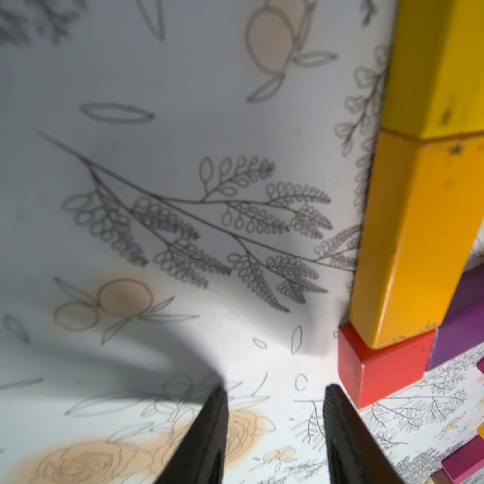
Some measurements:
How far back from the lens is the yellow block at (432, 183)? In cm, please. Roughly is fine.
6 cm

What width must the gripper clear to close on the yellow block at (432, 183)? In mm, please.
30 mm

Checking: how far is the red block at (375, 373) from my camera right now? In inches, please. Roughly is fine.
4 in

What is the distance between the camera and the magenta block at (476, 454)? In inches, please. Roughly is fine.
10 in

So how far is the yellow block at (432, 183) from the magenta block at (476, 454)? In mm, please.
309 mm

